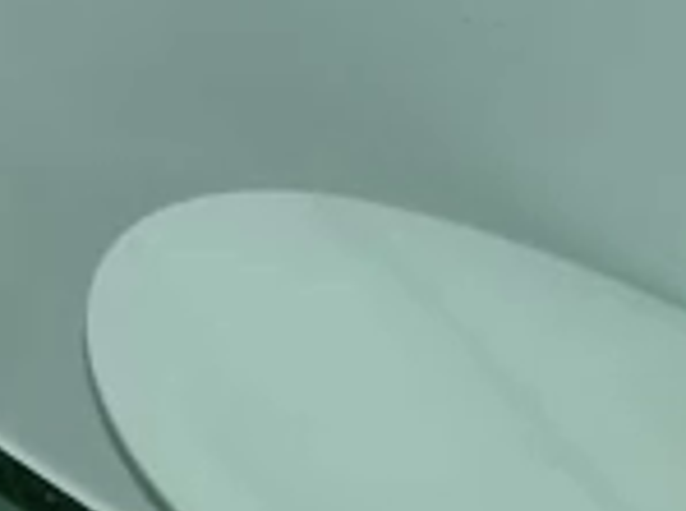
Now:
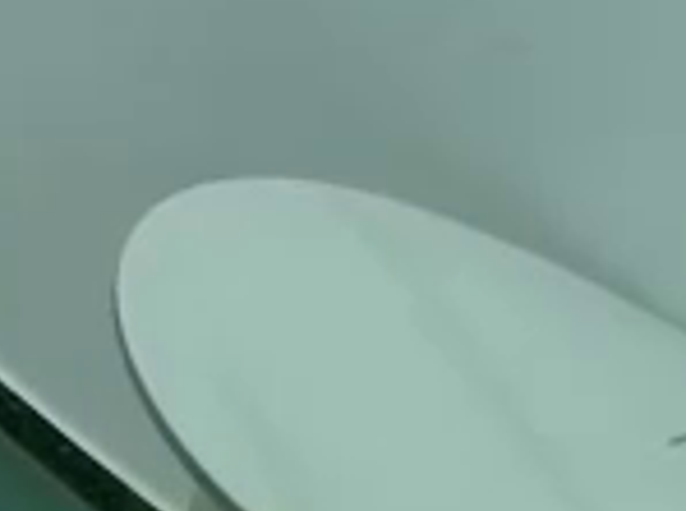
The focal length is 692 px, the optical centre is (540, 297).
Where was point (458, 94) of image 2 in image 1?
[432, 86]
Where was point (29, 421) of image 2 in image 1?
[14, 471]
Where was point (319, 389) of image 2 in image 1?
[335, 425]
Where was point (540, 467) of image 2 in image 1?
[586, 483]
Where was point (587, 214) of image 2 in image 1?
[579, 200]
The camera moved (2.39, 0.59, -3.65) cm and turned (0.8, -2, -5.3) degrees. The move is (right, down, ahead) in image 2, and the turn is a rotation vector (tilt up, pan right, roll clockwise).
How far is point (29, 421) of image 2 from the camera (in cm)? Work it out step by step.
Same point in image 1: (14, 471)
Lens distortion: too large to triangulate
Depth ~ 96.2 cm
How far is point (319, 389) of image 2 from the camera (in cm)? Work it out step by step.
Same point in image 1: (335, 425)
Lens distortion: small
With the camera's turn undone = (335, 425) rotated by (-0.8, 2, 5.3) degrees = (349, 415)
Shift in x = 349 - 319 = 30 px
Pixels from centre = 349 - 540 = -191 px
Depth = (focal length * move right - pixels from centre * move ahead) / shift = (692 * 2.39 - (-191) * (-3.65)) / 30 = (1653.88 - 697.15) / 30 = 956.73 / 30 = 31.9 cm
